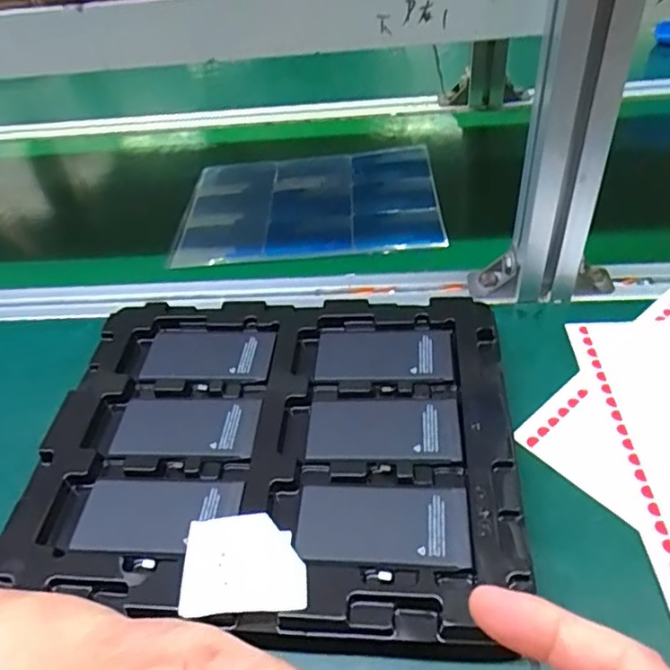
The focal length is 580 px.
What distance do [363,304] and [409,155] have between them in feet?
0.84

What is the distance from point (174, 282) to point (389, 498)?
0.28 metres

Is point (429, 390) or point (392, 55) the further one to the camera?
point (392, 55)

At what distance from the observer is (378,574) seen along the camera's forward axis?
282mm

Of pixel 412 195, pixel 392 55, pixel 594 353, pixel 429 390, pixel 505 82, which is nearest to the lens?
pixel 429 390

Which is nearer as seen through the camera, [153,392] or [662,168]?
[153,392]

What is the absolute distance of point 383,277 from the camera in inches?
18.60

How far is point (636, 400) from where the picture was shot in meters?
0.37

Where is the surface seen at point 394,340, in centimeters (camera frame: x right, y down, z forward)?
(4.0, 0.4, 38.5)

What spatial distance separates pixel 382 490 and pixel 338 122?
1.685 ft

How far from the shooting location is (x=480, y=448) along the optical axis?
1.063ft

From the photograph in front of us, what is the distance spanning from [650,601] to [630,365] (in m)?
0.16

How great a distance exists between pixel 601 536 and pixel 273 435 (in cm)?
19.0

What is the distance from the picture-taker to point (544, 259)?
16.52 inches

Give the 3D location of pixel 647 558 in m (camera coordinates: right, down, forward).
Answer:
(0.162, 0.116, 0.300)

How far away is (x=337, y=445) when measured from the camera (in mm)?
336

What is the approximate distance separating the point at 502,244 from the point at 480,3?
0.20 meters

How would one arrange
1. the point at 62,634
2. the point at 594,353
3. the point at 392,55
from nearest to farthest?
1. the point at 62,634
2. the point at 594,353
3. the point at 392,55

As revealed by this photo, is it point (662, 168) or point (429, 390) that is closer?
point (429, 390)

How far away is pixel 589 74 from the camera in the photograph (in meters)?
0.33

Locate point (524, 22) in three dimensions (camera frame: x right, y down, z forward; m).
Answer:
(0.116, -0.191, 0.353)

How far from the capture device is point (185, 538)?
0.30 metres

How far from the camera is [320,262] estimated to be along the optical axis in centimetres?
50.2
